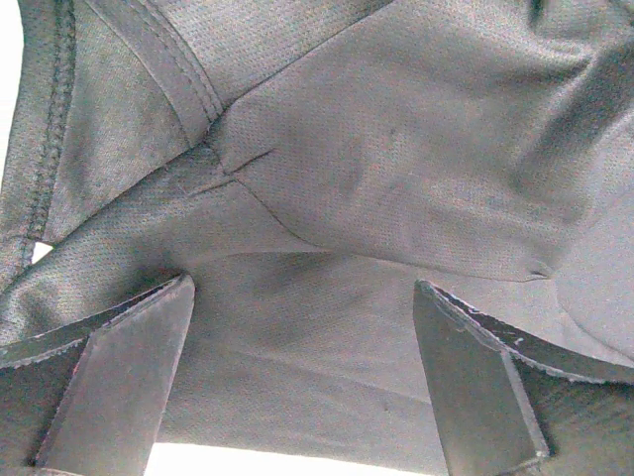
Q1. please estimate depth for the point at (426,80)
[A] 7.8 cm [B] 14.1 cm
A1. B

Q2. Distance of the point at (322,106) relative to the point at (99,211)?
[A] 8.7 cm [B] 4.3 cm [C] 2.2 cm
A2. A

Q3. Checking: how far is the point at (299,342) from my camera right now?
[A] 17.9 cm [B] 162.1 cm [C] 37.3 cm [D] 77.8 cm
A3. A

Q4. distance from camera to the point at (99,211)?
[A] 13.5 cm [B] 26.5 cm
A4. A

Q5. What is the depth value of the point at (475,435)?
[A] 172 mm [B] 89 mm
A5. B

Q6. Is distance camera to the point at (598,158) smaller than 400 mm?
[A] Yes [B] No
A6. A

